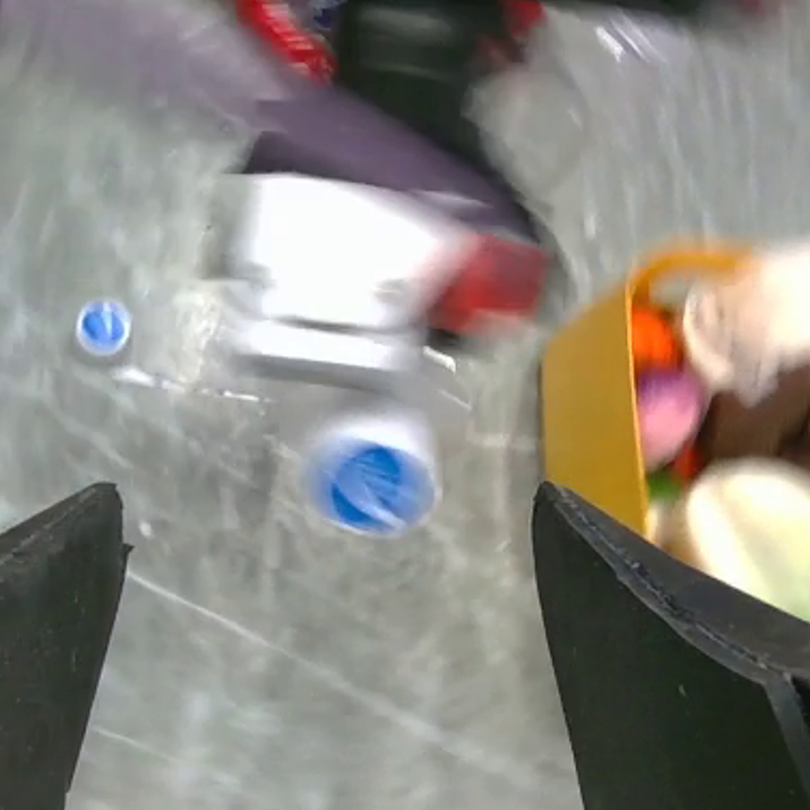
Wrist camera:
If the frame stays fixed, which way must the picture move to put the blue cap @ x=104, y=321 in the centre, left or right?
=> right
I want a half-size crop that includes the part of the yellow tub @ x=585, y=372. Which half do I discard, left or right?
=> left
